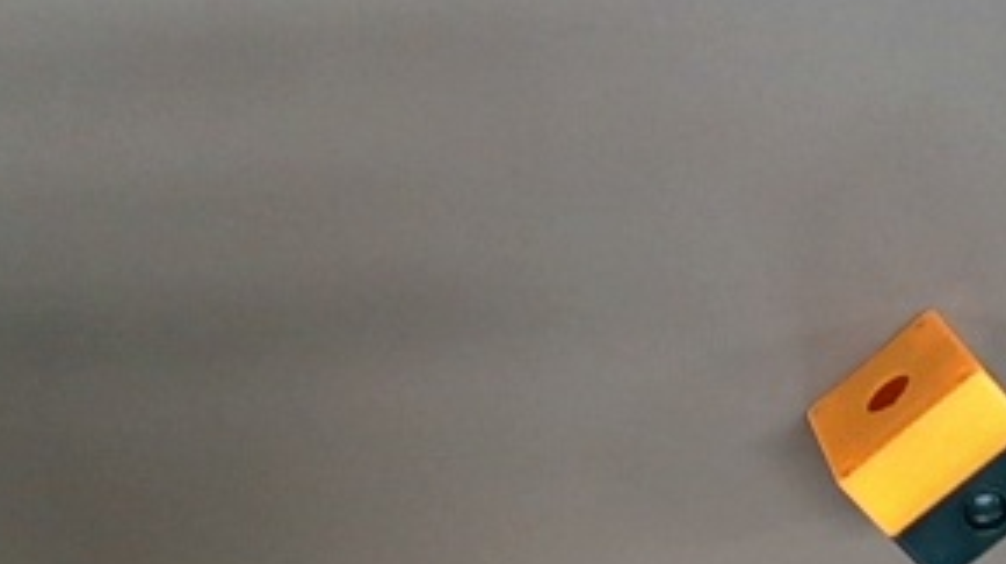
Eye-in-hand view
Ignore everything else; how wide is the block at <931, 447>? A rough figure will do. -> 3in
